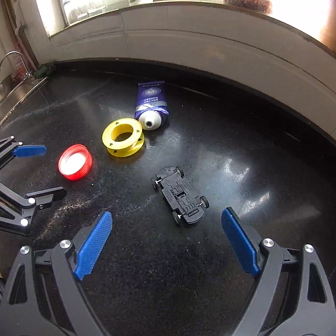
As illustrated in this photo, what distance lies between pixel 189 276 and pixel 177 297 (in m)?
0.03

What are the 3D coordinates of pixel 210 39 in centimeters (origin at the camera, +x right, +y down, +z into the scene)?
(6.8, -20.5, 18.2)

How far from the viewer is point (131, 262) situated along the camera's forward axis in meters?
0.14

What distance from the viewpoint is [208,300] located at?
0.380 ft

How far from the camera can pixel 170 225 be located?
16.0cm

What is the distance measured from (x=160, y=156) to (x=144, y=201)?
0.06 m

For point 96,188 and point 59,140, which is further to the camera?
point 59,140

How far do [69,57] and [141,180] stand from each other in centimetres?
57.0

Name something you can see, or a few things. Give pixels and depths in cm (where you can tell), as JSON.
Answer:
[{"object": "tap", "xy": [24, 63]}, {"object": "red lid", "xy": [75, 165], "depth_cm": 19.5}, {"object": "car", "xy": [180, 198], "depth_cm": 16.0}]

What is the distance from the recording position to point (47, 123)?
268mm

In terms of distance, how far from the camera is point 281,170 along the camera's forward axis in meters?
0.18

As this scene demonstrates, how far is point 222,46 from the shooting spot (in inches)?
7.22

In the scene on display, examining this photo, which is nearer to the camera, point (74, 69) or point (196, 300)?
point (196, 300)

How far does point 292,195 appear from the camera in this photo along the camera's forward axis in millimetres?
163

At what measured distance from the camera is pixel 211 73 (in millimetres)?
237

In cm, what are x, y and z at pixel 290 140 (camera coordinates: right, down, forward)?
(20.9, -4.7, 20.7)

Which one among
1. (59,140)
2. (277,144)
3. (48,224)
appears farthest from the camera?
(59,140)

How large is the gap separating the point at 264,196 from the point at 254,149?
0.07 metres
